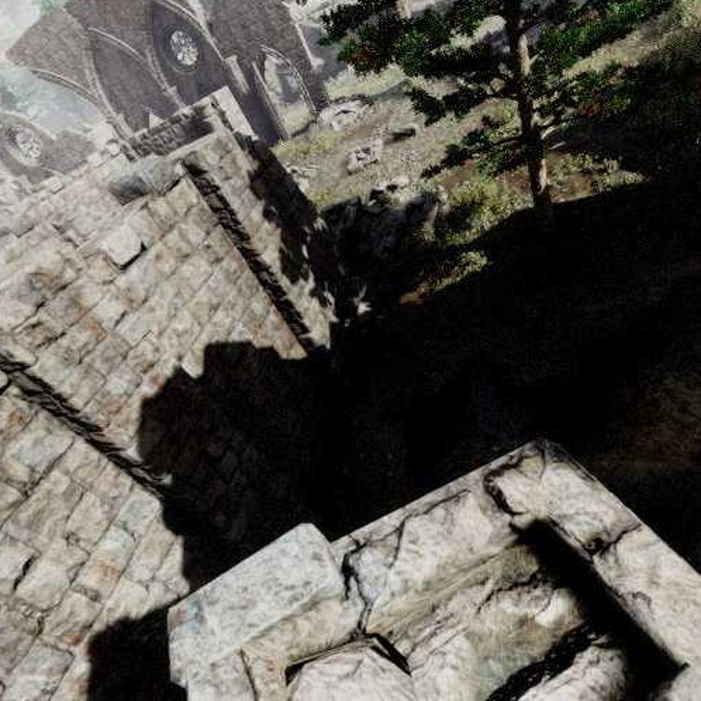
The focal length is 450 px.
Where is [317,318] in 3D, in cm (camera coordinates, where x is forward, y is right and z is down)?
(977, -70, -72)

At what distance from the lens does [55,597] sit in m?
4.70

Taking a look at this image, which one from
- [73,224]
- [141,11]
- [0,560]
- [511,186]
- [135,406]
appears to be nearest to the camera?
[0,560]

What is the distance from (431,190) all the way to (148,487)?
1155cm

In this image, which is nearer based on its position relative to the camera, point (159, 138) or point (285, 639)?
point (285, 639)

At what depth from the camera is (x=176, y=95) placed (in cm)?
2303

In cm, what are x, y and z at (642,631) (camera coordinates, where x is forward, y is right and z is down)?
(124, 79, 75)

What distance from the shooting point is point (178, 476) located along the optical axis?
18.8 feet

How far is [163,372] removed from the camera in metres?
5.77

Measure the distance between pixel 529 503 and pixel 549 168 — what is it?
41.4ft

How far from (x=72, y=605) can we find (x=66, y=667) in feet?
1.73

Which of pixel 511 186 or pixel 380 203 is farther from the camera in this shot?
pixel 380 203

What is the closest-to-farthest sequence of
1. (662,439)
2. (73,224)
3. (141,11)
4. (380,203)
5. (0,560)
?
(0,560) < (662,439) < (380,203) < (73,224) < (141,11)

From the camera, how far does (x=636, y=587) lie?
1.23 m

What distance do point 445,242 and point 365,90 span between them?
1573 centimetres

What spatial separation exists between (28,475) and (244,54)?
22447 millimetres

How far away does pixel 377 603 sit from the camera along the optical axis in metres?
1.36

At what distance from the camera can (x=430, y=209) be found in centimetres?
1243

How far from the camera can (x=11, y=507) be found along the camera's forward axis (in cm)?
446

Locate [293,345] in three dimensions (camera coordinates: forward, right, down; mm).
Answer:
(9461, -1167, -142)

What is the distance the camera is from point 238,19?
1978 centimetres

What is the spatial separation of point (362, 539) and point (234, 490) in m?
5.58

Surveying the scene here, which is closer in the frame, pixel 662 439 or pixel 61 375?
pixel 61 375
